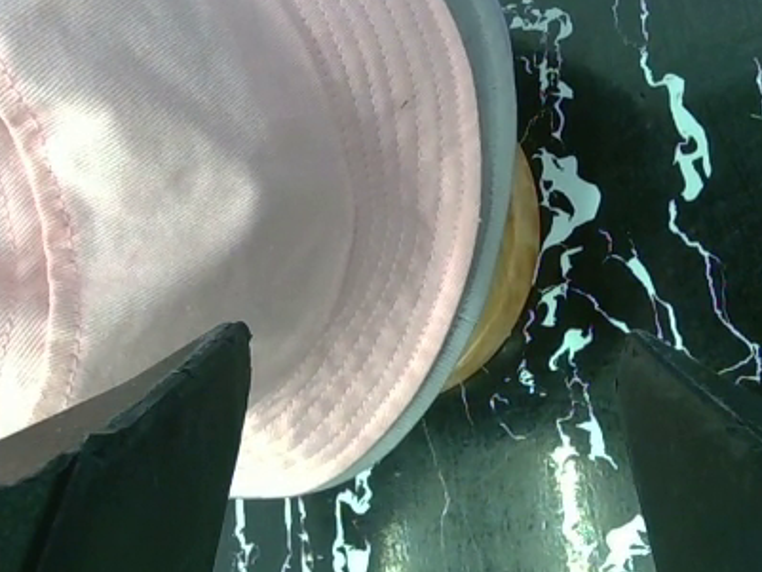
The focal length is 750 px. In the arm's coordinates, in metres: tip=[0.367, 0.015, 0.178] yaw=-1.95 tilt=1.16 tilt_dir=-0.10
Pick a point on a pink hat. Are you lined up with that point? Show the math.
Pink hat: at (147, 80)
Spot straight below the gripper: (666, 373)
Gap right in the picture ≈ -0.048 m
Gap up in the picture ≈ 0.056 m
Picture right, in the arm's axes = (cos(yaw), sin(yaw)) = (cos(-1.95), sin(-1.95)) = (-0.370, -0.929)
Picture up, in the arm's axes = (-sin(yaw), cos(yaw)) = (0.929, -0.370)
Move = gap right × picture right + gap up × picture up = -0.048 × (-0.370, -0.929) + 0.056 × (0.929, -0.370) = (0.070, 0.024) m
Goal = tip + move = (0.367, 0.015) + (0.070, 0.024) = (0.437, 0.039) m
Distance to move = √(0.070² + 0.024²) = 0.074 m
Lined up (within 0.02 m)? 0.074 ≥ 0.02, so no
